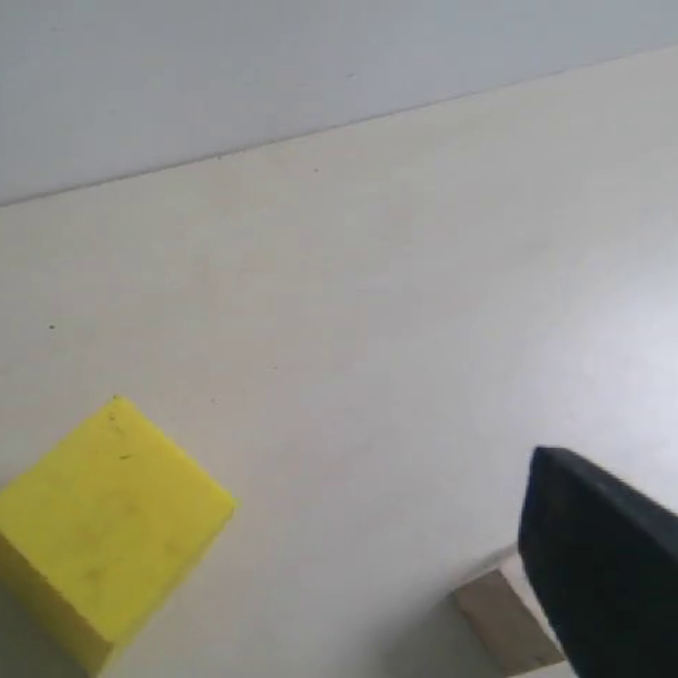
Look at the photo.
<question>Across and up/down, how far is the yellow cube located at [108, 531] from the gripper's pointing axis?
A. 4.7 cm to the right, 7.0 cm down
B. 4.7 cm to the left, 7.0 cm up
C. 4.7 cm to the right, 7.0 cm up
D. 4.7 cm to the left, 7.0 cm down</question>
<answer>D</answer>
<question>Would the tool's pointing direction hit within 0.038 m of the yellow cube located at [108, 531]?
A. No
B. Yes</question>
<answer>A</answer>
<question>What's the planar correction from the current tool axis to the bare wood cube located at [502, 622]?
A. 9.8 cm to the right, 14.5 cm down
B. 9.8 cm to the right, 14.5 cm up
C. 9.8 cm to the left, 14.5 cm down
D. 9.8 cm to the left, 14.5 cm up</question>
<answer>A</answer>
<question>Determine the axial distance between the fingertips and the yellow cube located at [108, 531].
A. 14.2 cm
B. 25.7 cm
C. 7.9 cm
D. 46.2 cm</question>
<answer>C</answer>
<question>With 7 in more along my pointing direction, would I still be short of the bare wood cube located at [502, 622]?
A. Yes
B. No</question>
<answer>B</answer>
